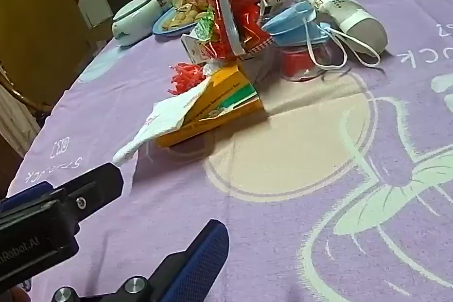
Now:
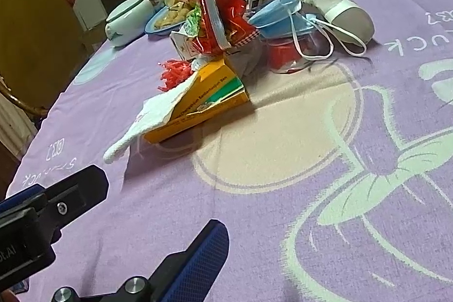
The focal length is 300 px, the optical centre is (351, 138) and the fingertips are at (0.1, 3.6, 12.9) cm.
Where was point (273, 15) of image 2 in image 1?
[288, 23]
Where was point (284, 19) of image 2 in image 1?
[298, 27]
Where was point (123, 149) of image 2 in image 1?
[133, 151]
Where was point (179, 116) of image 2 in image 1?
[191, 121]
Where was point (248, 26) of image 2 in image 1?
[263, 33]
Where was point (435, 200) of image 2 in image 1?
[449, 212]
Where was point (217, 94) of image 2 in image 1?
[229, 100]
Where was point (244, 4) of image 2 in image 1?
[258, 10]
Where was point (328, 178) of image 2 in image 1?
[344, 188]
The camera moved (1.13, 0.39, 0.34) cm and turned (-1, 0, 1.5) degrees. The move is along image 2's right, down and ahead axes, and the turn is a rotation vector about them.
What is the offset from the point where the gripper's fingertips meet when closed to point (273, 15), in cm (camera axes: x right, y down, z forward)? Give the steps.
Match in image 1: (288, 23)
Lens distortion: too large to triangulate
Depth by eye ≈ 26.4 cm
Right of the camera ≈ -7.4 cm
Down from the camera ≈ -11.7 cm
Offset = (right, down, depth) - fingertips = (-7.4, -11.7, 26.4) - (0.1, 3.6, 12.9) = (-7.5, -15.3, 13.5) cm
If I closed now, would that point be between the fingertips? no
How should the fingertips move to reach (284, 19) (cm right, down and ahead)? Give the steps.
Match in image 1: (298, 27)
Lens distortion: too large to triangulate
Depth by eye ≈ 26.7 cm
Right of the camera ≈ -6.4 cm
Down from the camera ≈ -11.4 cm
Offset = (right, down, depth) - fingertips = (-6.4, -11.4, 26.7) - (0.1, 3.6, 12.9) = (-6.5, -15.0, 13.8) cm
If I closed now, would that point be between the fingertips? no
